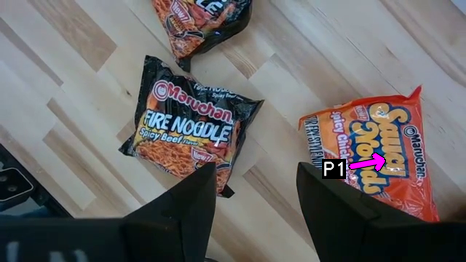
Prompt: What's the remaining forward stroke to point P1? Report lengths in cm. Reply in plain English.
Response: Estimated 10.3 centimetres.

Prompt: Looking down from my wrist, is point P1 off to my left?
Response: No.

